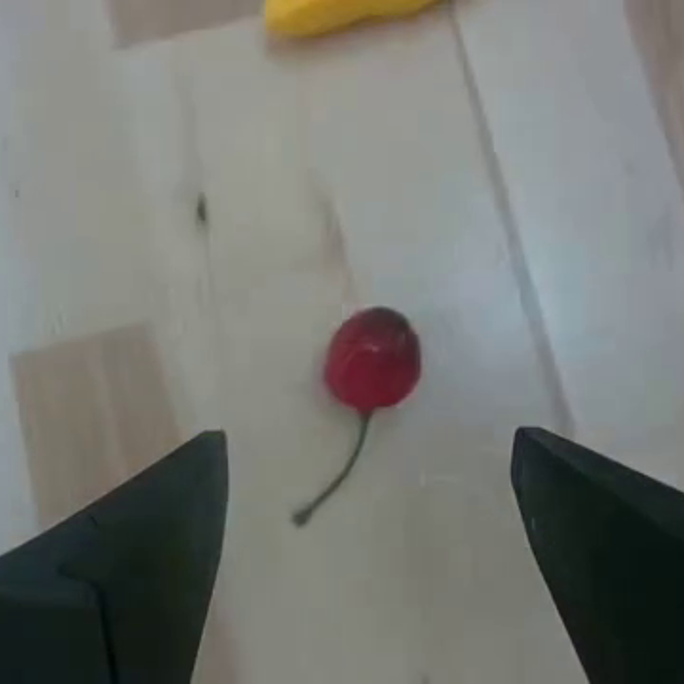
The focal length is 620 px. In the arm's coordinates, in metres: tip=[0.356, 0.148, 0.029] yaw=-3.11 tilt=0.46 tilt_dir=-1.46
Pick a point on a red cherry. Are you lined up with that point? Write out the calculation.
Red cherry: pixel (369, 358)
Spot straight below the gripper: (364, 438)
Error right in the picture ~ 0.001 m
Error up in the picture ~ 0.018 m
Picture right, in the arm's axes = (cos(yaw), sin(yaw)) = (cos(-3.11), sin(-3.11)) = (-1.000, -0.032)
Picture up, in the arm's axes = (-sin(yaw), cos(yaw)) = (0.032, -1.000)
Move = error right * picture right + error up * picture up = 0.001 * (-1.000, -0.032) + 0.018 * (0.032, -1.000) = (0.000, -0.018) m
Target = tip + move = (0.356, 0.148) + (0.000, -0.018) = (0.356, 0.130) m
Distance to move = sqrt(0.000**2 + (-0.018)**2) = 0.018 m
Lined up (within 0.02 m)? 0.018 < 0.02, so yes
